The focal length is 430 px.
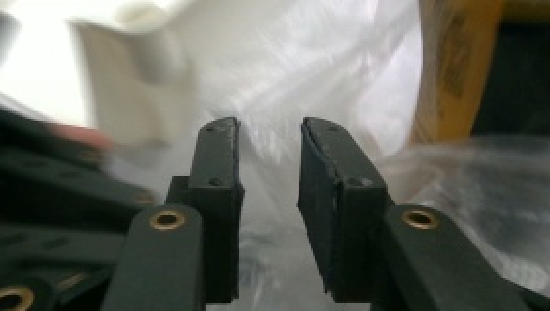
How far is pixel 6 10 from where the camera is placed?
320 millimetres

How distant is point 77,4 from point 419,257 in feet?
1.071

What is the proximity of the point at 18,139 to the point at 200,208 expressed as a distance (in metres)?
0.084

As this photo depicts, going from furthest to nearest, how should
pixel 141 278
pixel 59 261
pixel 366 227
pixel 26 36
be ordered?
pixel 26 36
pixel 59 261
pixel 366 227
pixel 141 278

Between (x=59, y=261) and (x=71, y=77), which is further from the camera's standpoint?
(x=71, y=77)

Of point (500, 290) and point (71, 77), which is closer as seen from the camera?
point (500, 290)

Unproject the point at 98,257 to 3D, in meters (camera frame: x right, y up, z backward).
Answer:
(-0.046, -0.026, -0.108)

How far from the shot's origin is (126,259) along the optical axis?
0.061 meters

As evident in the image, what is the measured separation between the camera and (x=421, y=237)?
70mm

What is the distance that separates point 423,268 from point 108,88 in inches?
5.42

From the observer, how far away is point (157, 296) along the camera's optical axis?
5.5 cm

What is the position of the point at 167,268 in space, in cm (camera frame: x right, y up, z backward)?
(-1.5, -1.6, -6.0)

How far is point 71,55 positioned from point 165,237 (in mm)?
246

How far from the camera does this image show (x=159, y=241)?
66 mm

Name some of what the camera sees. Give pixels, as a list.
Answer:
- orange bottle [458, 32]

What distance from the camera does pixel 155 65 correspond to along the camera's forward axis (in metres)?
0.147

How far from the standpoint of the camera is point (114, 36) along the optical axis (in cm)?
13.6

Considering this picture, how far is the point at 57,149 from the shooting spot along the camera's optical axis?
134 millimetres
